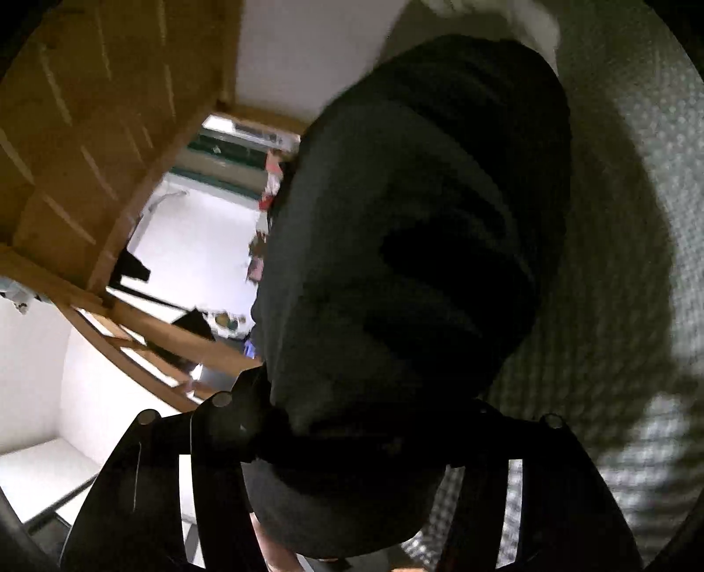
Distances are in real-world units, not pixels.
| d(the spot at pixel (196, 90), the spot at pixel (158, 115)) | 26.1 cm |
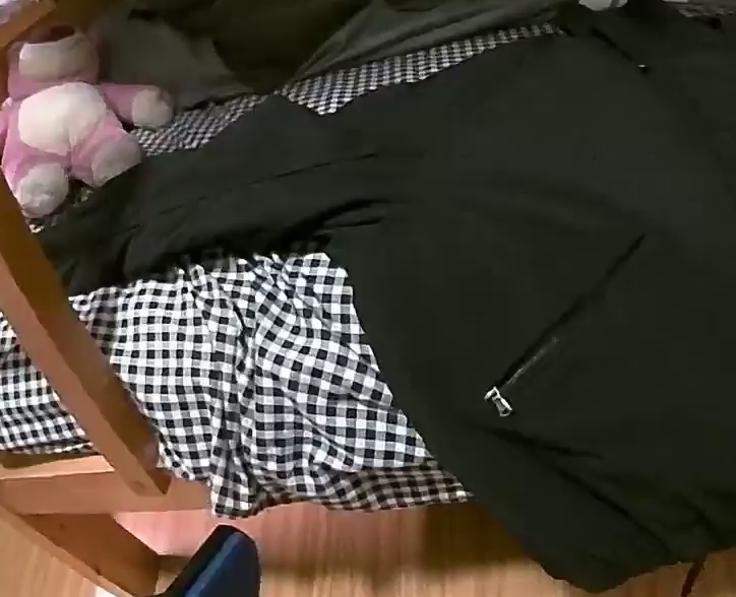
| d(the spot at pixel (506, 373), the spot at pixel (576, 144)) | 20.6 cm |
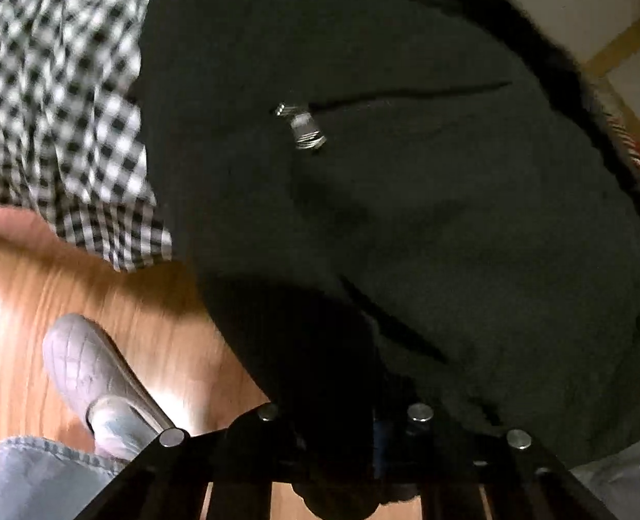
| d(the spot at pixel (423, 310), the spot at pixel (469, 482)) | 8.6 cm |
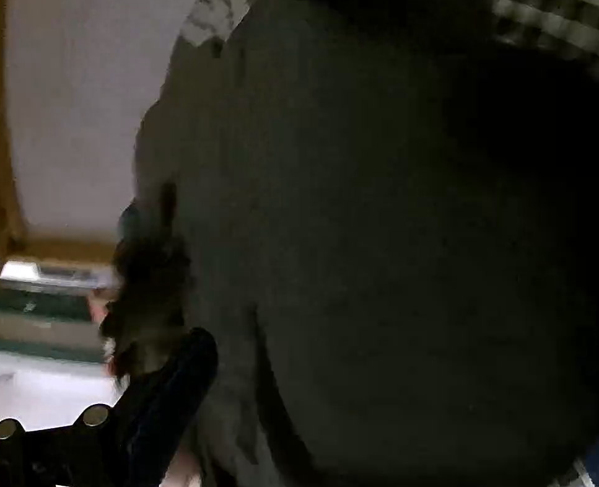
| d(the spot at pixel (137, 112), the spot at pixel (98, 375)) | 187.8 cm |
